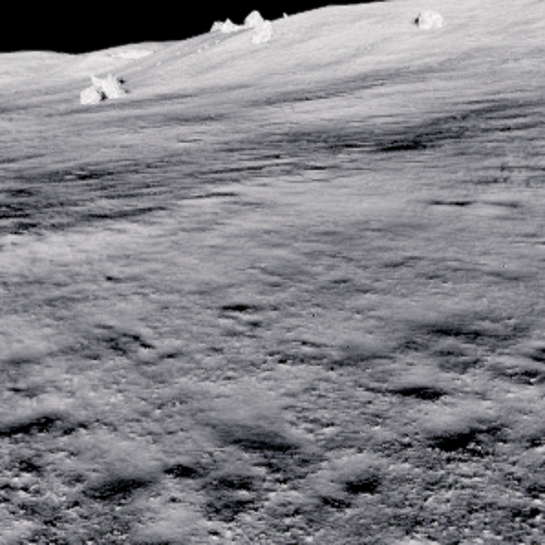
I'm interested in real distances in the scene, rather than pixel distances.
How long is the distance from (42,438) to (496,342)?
22.3 feet

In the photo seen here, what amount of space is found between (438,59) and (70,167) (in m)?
44.5

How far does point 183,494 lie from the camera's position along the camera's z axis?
6912mm

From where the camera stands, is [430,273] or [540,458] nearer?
[540,458]

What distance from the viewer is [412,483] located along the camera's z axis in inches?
274

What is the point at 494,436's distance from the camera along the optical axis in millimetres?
7653

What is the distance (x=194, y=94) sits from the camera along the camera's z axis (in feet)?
213

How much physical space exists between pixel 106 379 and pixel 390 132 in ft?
78.0

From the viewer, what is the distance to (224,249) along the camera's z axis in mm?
14866

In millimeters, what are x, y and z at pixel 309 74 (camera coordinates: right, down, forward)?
(4030, -22731, 65211)

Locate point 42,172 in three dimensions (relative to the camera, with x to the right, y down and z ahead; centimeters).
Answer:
(-1225, -536, 2932)

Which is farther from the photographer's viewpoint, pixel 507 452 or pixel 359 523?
pixel 507 452

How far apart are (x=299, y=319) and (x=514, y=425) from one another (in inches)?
158

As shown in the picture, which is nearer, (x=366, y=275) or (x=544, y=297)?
(x=544, y=297)

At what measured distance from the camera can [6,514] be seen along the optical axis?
22.0ft

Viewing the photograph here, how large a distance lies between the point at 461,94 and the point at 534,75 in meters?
8.22

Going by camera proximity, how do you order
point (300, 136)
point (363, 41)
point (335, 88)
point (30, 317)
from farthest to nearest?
point (363, 41)
point (335, 88)
point (300, 136)
point (30, 317)

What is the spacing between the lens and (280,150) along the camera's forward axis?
1103 inches

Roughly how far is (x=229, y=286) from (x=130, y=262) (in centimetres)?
335

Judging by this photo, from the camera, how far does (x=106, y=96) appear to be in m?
72.1

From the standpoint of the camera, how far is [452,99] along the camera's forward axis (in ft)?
127

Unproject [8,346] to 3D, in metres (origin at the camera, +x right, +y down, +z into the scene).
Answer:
(-4.98, 1.36, 10.61)

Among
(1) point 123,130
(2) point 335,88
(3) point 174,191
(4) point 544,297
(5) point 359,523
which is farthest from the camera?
(2) point 335,88
